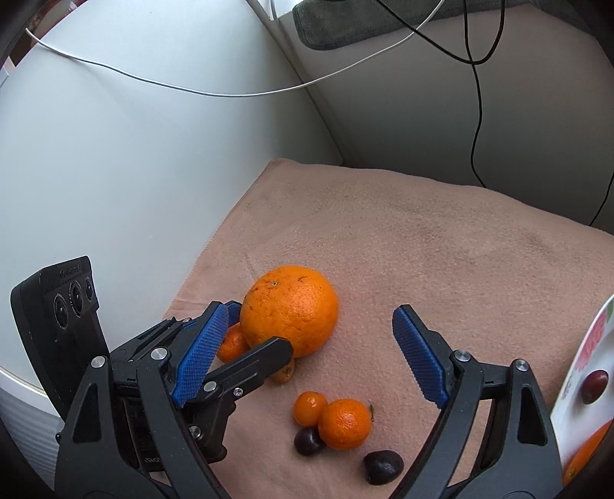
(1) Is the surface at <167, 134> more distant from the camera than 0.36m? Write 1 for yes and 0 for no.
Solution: 0
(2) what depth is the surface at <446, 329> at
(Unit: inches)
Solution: approx. 5.1in
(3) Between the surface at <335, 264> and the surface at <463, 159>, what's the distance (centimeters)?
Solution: approx. 25.6cm
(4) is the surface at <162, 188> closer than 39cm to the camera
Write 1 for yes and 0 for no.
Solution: 1
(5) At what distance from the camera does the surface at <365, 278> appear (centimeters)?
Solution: approx. 18.0cm
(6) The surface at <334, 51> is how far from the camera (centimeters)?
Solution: approx. 24.5cm
